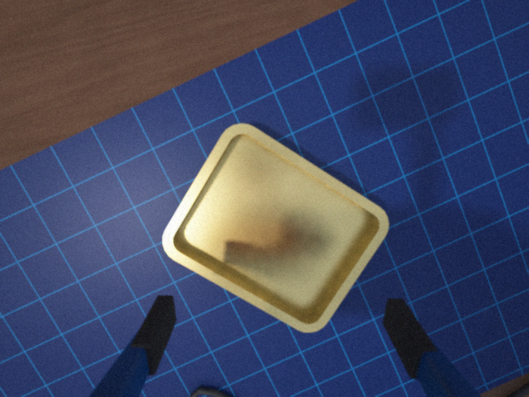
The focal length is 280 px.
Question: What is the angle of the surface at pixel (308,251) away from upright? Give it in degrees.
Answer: about 90°

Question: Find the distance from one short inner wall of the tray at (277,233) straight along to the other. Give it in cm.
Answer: about 9.4 cm

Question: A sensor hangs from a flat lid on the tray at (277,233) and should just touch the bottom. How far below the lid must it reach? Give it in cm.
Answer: about 1.0 cm

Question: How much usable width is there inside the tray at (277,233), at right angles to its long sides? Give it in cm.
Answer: about 7.3 cm

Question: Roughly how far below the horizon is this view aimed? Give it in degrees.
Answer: about 83°

